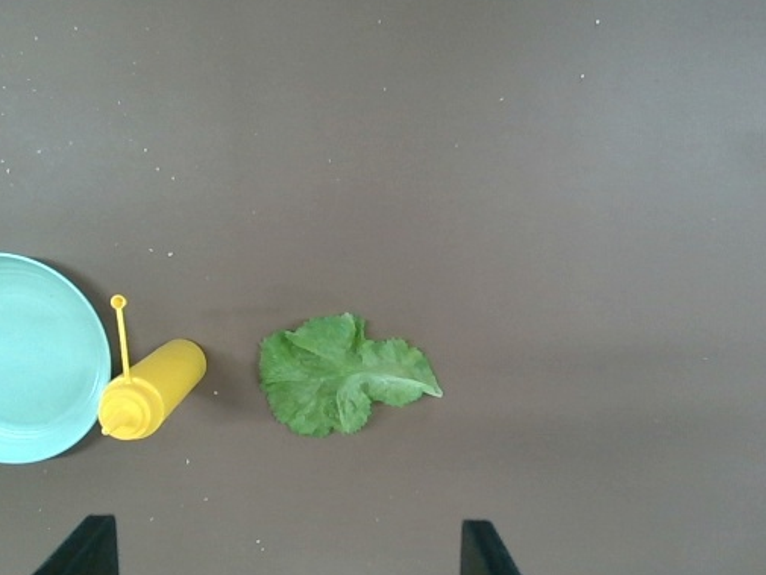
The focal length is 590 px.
Operator: Someone behind the camera has a finger on the yellow squeeze bottle at pixel (141, 396). Should I tell them to slide it right or left to reach the green lettuce leaf?
Robot: Right
Operator: Suppose someone rolled the green lettuce leaf directly at the yellow squeeze bottle at pixel (141, 396). Would it head toward the right or left of the photo?
Robot: Left
